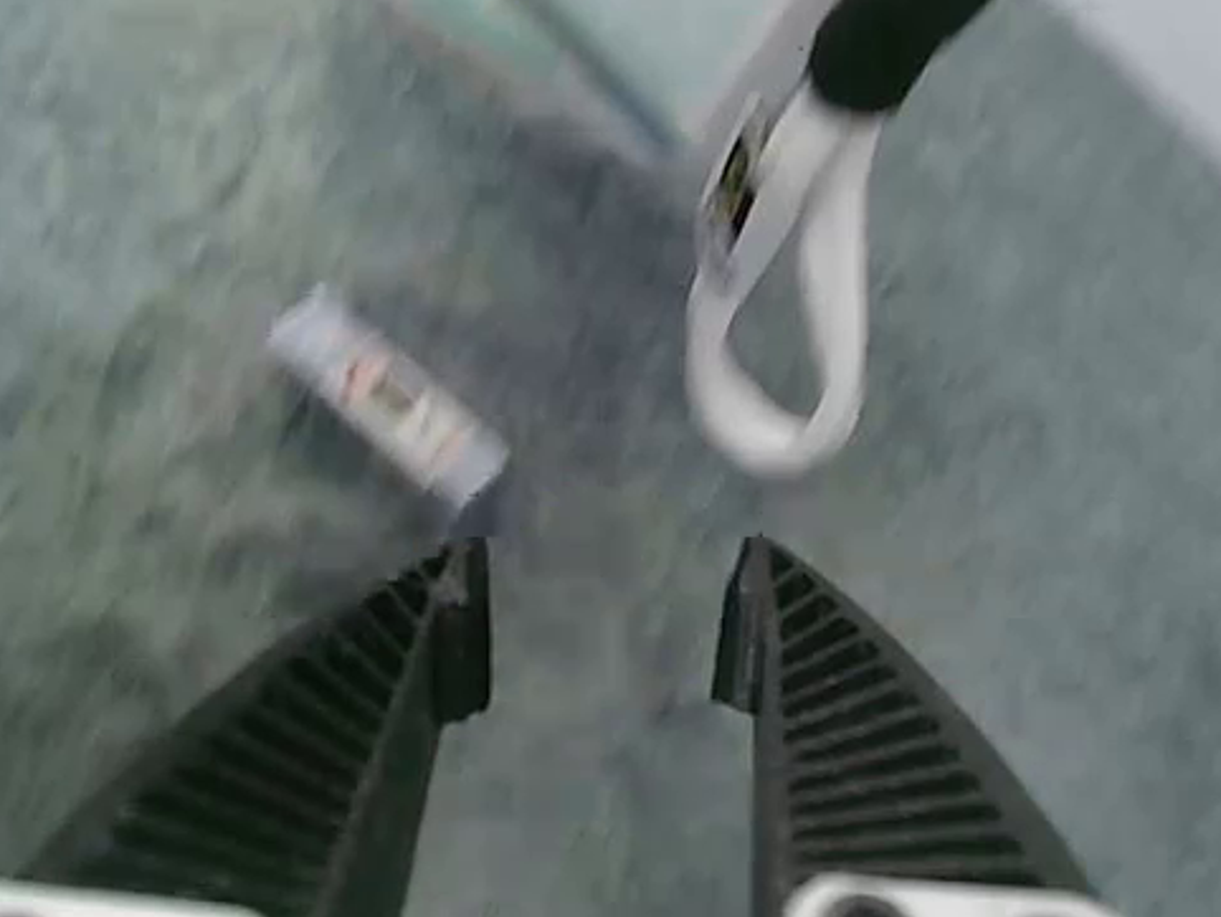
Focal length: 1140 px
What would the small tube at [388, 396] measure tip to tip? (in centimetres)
6 centimetres
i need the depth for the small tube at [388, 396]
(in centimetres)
26 centimetres
